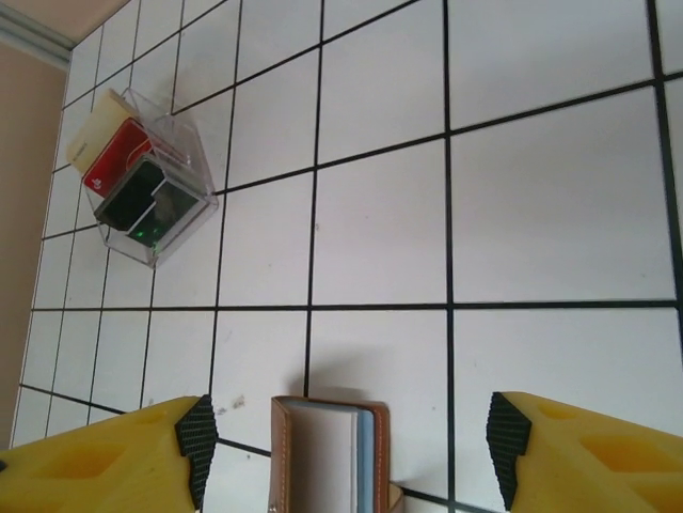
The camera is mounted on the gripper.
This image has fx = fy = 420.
### Forward gap along the approach axis between gripper tips and the card holder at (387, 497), in mm? Roughly is fine.
roughly 78mm

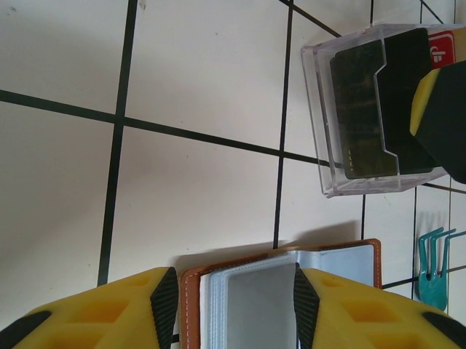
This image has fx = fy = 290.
### Forward gap along the approach axis between gripper tips and the red card, in mm? Roughly is fine.
roughly 134mm

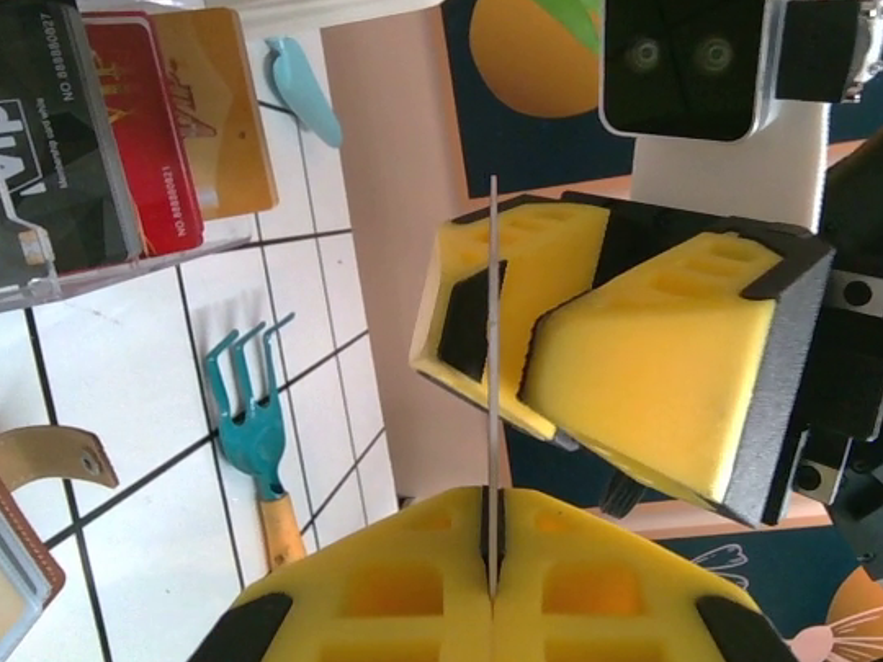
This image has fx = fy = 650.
### Forward gap along the approach axis between gripper tips and the black VIP credit card at (41, 111), in mm? Roughly is fine.
roughly 142mm

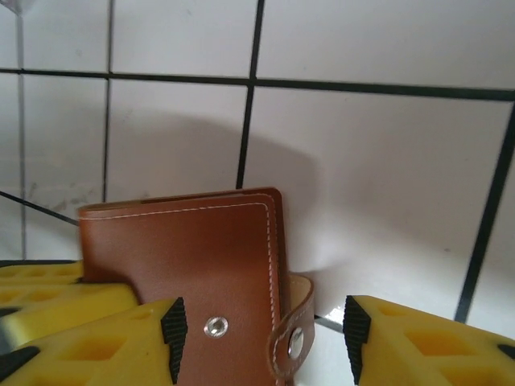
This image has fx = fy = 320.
### Forward gap along the approach axis between gripper tips and the card holder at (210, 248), in mm? Roughly is fine.
roughly 31mm

